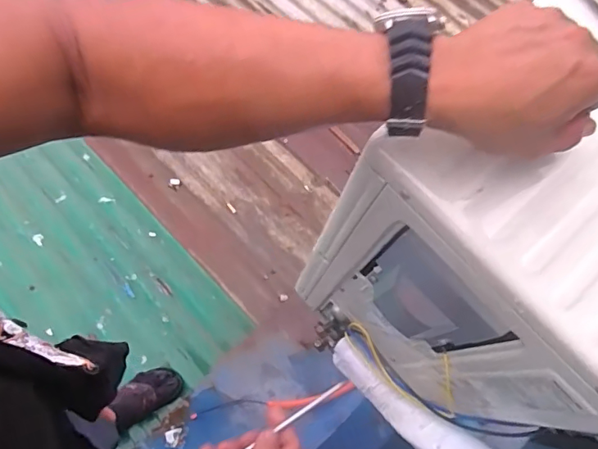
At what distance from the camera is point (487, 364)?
0.463 m

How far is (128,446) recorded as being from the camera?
130.7 centimetres

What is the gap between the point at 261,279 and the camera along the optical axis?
1532 millimetres

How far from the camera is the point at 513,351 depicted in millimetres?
411

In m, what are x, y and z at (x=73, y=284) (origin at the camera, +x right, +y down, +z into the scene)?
(-0.690, 0.185, 1.493)

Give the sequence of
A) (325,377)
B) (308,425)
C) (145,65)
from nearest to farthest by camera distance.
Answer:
(145,65), (308,425), (325,377)

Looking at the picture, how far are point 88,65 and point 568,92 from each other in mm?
282

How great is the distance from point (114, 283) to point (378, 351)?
3.398 ft

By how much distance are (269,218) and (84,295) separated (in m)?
0.611

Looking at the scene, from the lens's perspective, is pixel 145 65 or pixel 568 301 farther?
pixel 568 301

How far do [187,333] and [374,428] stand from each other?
60.3 cm

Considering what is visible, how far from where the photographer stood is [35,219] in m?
1.556

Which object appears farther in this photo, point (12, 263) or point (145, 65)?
point (12, 263)

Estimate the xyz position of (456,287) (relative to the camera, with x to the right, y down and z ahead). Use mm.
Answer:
(133, 54, 418)

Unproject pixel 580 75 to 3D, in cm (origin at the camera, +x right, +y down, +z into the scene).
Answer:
(16.4, -8.7, 29.2)

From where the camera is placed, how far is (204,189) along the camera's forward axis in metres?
1.615

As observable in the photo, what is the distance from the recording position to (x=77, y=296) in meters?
1.484

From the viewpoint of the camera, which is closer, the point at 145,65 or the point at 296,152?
the point at 145,65

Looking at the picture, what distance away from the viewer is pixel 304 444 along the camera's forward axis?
3.970 ft

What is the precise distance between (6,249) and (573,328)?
160.4 centimetres

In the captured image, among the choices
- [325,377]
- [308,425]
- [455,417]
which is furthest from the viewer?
[325,377]

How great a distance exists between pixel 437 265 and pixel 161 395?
1142mm

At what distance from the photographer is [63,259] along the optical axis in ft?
5.013
